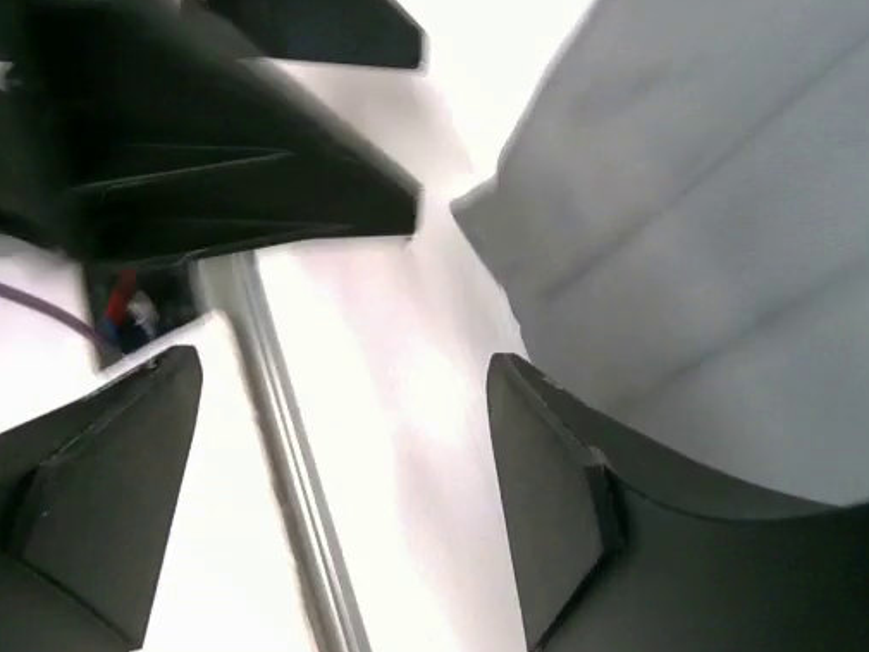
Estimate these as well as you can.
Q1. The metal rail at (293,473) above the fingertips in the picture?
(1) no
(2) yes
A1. (1) no

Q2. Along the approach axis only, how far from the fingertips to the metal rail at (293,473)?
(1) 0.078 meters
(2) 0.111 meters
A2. (1) 0.078 meters

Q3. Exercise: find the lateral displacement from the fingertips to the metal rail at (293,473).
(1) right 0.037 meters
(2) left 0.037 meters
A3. (2) left 0.037 meters

